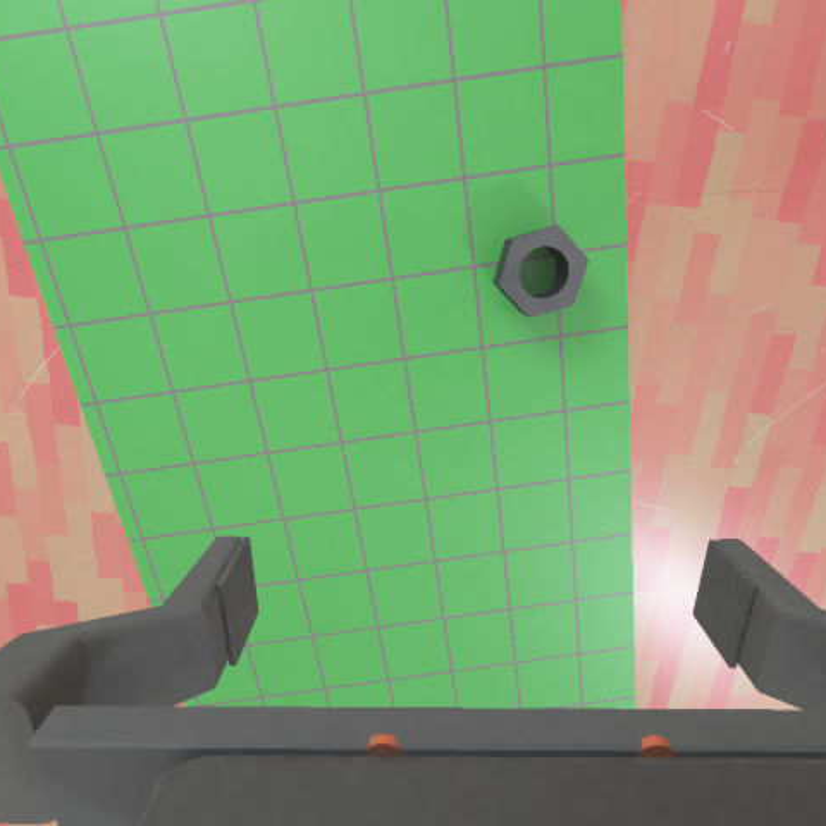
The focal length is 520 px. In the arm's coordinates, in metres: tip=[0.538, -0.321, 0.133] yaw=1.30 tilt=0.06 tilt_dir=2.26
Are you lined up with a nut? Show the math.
Nut: pixel (561, 283)
Where the gripper would land: (438, 404)
Error right in the picture: about 0.050 m
Error up in the picture: about 0.055 m
Picture right, in the arm's axes = (cos(yaw), sin(yaw)) = (cos(1.30), sin(1.30)) = (0.267, 0.964)
Picture up, in the arm's axes = (-sin(yaw), cos(yaw)) = (-0.964, 0.267)
Move = error right * picture right + error up * picture up = 0.050 * (0.267, 0.964) + 0.055 * (-0.964, 0.267) = (-0.040, 0.063) m
Goal = tip + move = (0.538, -0.321) + (-0.040, 0.063) = (0.498, -0.258) m
Distance to move = sqrt((-0.040)^2 + 0.063^2) = 0.075 m
Lined up (within 0.02 m)? 0.075 >= 0.02, so no
